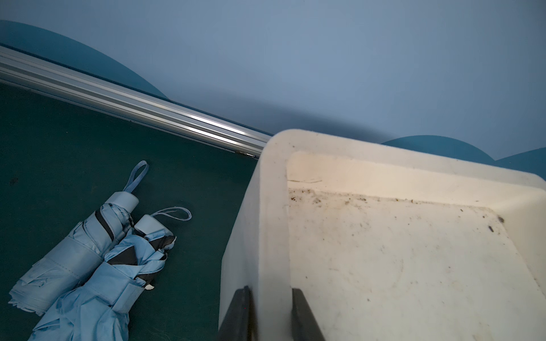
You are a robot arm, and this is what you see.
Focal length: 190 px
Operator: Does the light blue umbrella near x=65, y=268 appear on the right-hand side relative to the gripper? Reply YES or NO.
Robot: NO
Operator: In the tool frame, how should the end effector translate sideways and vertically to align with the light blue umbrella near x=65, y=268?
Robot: Move 24.4 cm to the left and 9.6 cm down.
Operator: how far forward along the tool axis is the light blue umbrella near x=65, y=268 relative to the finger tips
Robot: That'd be 10.0 cm.
